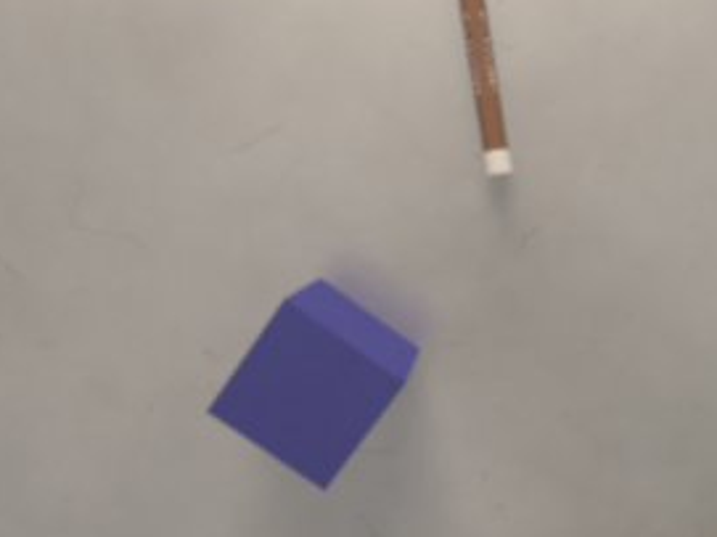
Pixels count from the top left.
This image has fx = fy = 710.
**Question:** What's the camera depth reading for the surface at (644, 406)? (in centimetres) Tell me briefly.
**Answer:** Approximately 26.4 cm.

**Question:** Tell me how far into the scene the pencil at (480, 51) sits, measured from the camera. (in centimetres) Tell me briefly.
**Answer:** Depth: 25.2 cm.

**Question:** What's the range from the camera to the block at (316, 382)? (in centimetres) Tell me briefly.
**Answer:** It's about 23.8 cm away.

**Question:** Find the distance between the surface at (548, 466) and the camera. (in centimetres) Tell me briefly.
**Answer:** Looks like 27.5 cm.

**Question:** distance from camera to the surface at (231, 120)? (in centimetres) Tell me briefly.
**Answer:** 28.2 cm or so.

**Question:** How far back from the lens is the surface at (461, 464)? (in centimetres) Tell me briefly.
**Answer:** I'd say 28.2 cm.

**Question:** What's the depth to the surface at (46, 466)? (in centimetres) Tell me briefly.
**Answer:** The camera is 31.6 cm from the surface at (46, 466).

